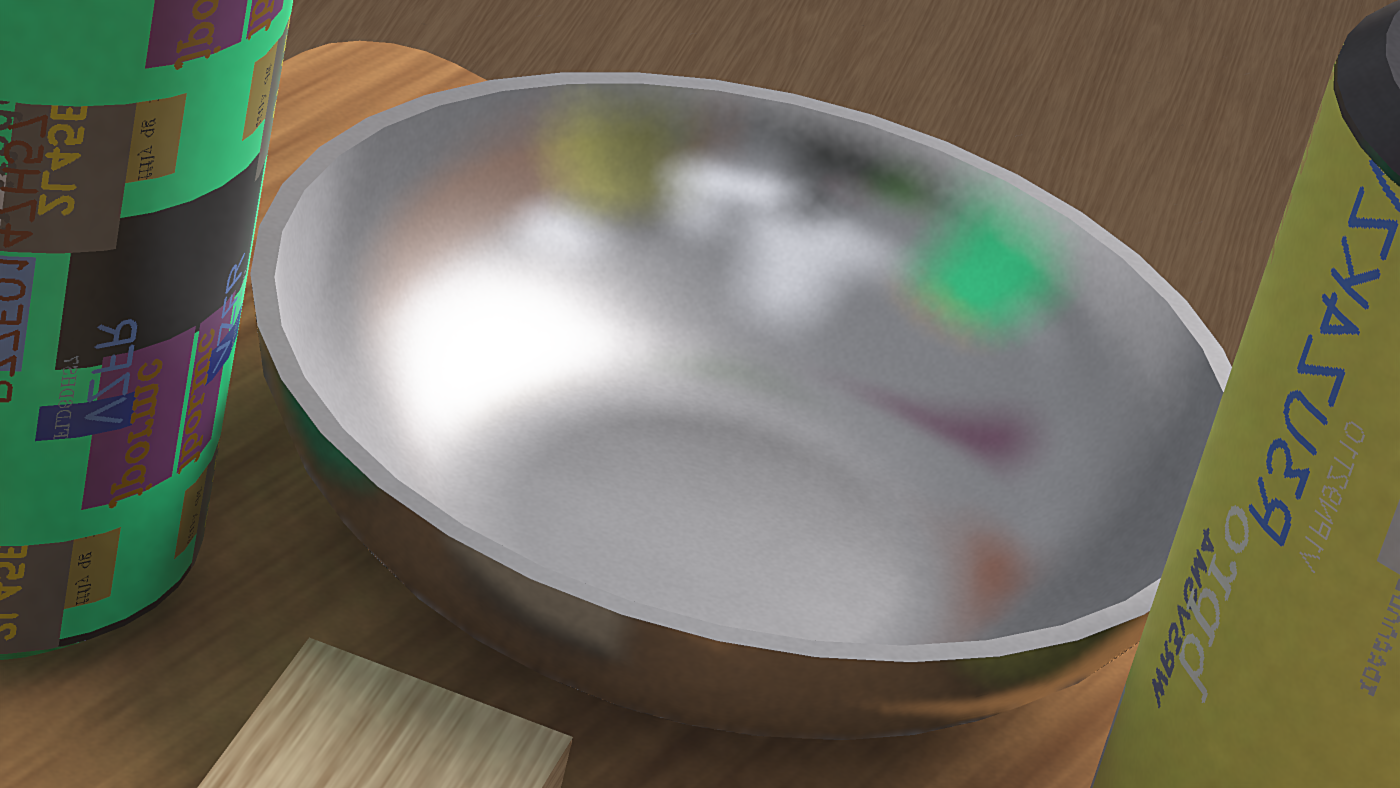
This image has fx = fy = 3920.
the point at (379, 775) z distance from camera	17.3 inches
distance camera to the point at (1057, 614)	19.8 inches
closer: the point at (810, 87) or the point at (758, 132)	The point at (758, 132)
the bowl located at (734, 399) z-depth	21.4 inches
